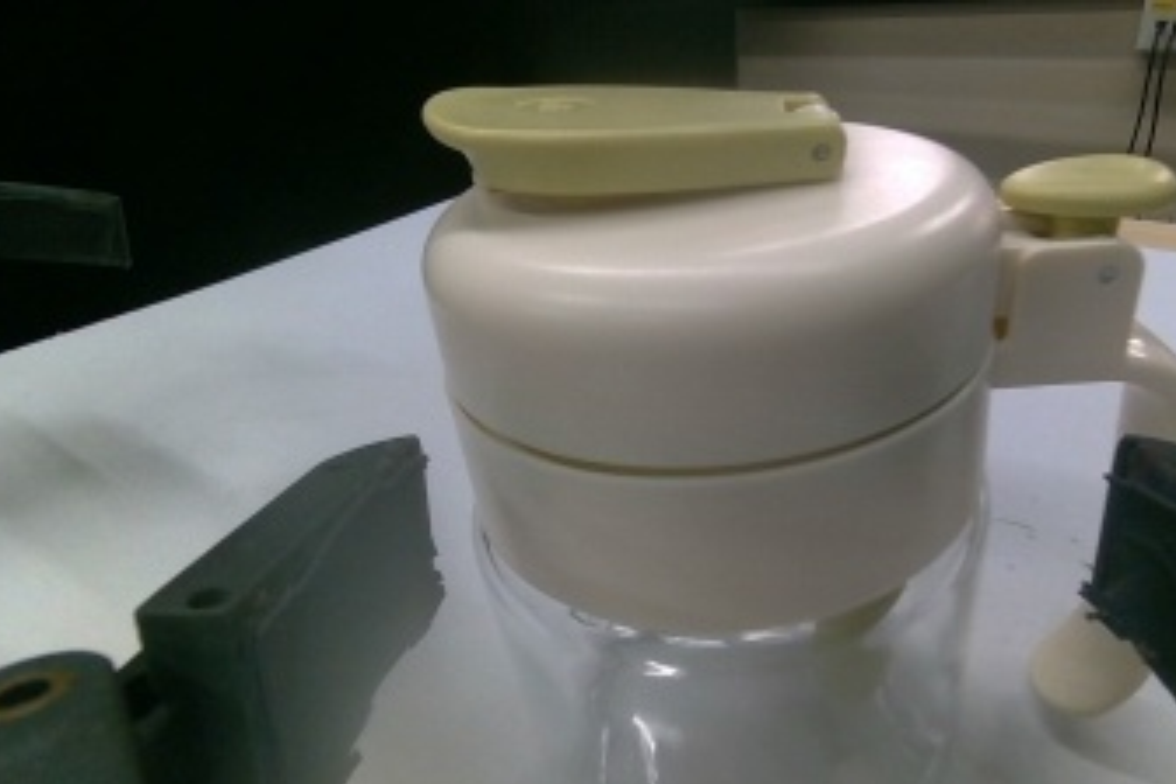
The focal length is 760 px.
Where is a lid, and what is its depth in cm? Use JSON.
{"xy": [712, 327], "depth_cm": 7.6}
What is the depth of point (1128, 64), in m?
1.197
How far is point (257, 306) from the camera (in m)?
0.400
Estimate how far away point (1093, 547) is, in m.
0.194
